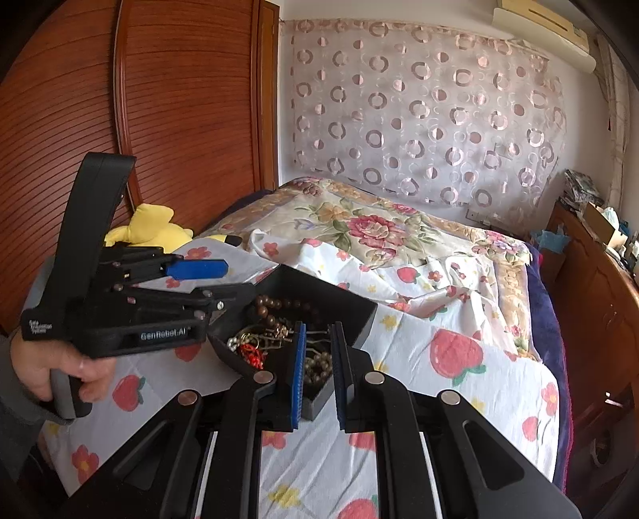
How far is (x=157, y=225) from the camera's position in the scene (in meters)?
0.597

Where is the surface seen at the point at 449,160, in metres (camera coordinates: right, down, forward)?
(1.002, -0.828, 1.552)

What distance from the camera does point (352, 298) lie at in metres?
0.263

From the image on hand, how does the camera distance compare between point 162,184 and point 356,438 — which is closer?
point 356,438

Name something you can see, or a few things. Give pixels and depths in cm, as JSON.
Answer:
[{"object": "wooden wardrobe", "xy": [159, 100], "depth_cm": 58.4}]

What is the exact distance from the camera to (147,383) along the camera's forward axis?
0.212 metres

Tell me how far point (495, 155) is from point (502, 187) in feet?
0.844

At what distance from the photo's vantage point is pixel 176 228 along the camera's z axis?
0.670 metres

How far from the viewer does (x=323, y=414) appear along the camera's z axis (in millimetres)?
210

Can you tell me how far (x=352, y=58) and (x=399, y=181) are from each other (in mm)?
1108

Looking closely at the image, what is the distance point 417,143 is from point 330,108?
76.8 centimetres

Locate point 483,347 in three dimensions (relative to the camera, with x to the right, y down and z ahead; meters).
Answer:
(0.220, 0.104, 0.262)

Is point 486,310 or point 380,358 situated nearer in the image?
point 380,358

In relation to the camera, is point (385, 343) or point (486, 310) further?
point (486, 310)

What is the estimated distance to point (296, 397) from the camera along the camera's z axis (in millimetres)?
82

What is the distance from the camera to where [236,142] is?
3.399 feet

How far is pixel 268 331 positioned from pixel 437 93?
1.928 meters

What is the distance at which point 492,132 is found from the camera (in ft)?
4.096
